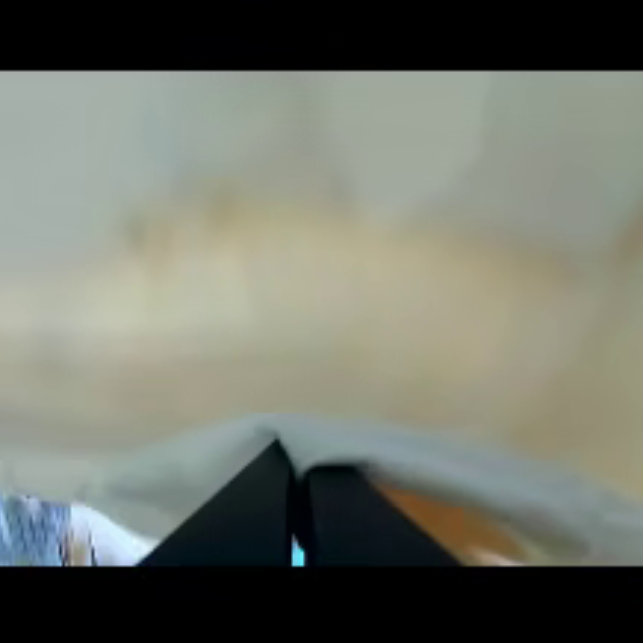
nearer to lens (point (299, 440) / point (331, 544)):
Point (331, 544)
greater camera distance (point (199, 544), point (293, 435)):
Point (293, 435)
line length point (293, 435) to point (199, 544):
5.7 cm
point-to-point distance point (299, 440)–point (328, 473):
2.2 cm
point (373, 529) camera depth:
11.1 cm
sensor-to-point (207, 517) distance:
11.7 cm
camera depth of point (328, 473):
13.7 cm
